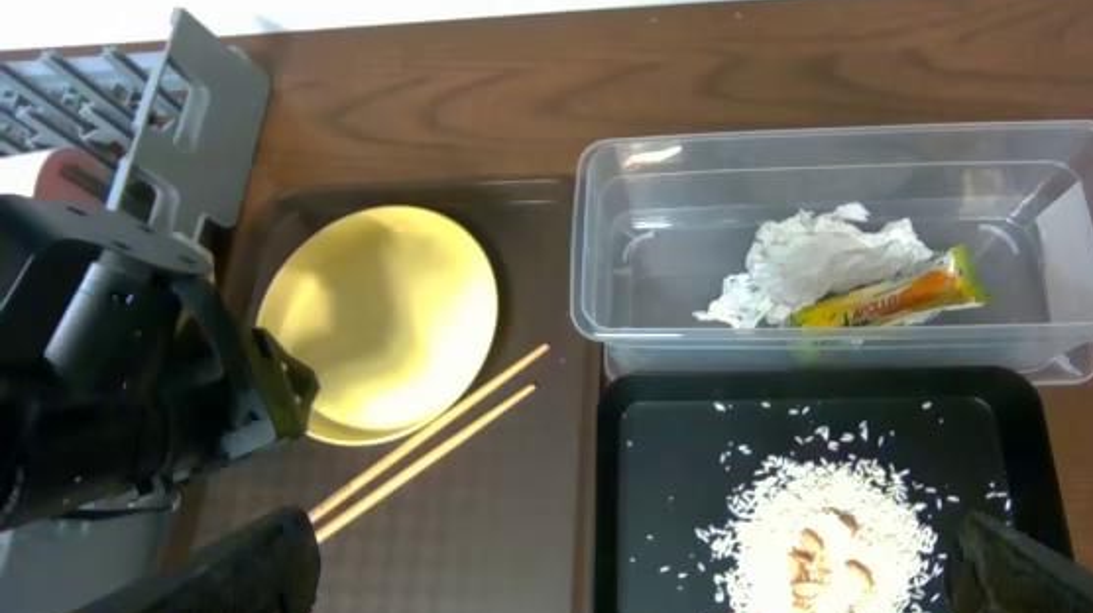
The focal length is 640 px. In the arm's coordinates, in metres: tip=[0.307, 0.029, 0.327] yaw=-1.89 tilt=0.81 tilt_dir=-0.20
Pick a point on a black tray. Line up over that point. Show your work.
Black tray: pixel (972, 441)
Spot straight below the gripper: (689, 577)
Error right in the image ~ 0.184 m
Error up in the image ~ 0.083 m
Image right, in the arm's axes = (cos(yaw), sin(yaw)) = (cos(-1.89), sin(-1.89)) = (-0.314, -0.949)
Image up, in the arm's axes = (-sin(yaw), cos(yaw)) = (0.949, -0.314)
Move = error right * image right + error up * image up = 0.184 * (-0.314, -0.949) + 0.083 * (0.949, -0.314) = (0.021, -0.201) m
New position = tip + move = (0.307, 0.029) + (0.021, -0.201) = (0.328, -0.172) m
Length of the move = sqrt(0.021**2 + (-0.201)**2) = 0.202 m
Lined up to begin with (within 0.02 m)? 0.202 >= 0.02, so no
